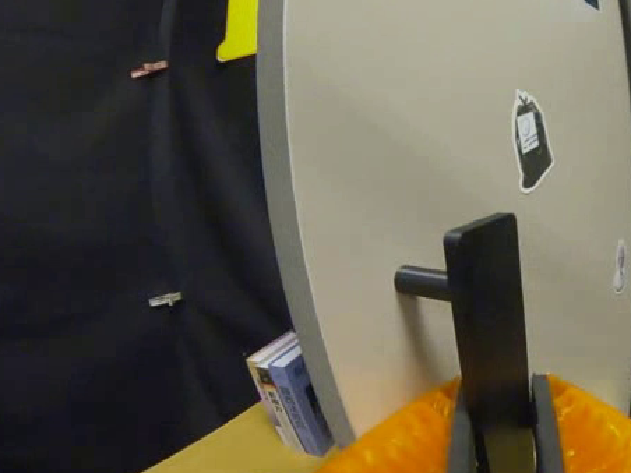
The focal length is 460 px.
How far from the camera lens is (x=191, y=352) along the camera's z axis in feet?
4.076

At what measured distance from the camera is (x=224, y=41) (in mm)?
1011

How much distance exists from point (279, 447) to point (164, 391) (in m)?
0.492

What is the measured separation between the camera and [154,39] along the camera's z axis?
1.091 meters

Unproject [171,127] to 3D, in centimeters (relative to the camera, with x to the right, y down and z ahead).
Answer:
(-39.6, -29.5, 113.0)

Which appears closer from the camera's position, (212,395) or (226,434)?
(226,434)

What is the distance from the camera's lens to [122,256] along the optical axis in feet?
3.603

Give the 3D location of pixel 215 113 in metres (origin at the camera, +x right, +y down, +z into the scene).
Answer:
(-0.259, -0.318, 1.063)

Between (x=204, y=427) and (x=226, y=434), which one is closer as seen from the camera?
(x=226, y=434)

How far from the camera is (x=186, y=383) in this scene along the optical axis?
1220mm

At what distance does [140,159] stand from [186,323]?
0.492m

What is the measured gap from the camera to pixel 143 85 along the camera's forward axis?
1.094m

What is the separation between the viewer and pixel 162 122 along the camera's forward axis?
1.126 meters

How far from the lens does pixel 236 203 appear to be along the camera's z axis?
1.081 meters

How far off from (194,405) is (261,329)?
37.7 cm

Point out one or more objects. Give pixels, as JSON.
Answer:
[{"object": "cabinet door", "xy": [440, 83]}]

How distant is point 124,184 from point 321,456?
818 millimetres
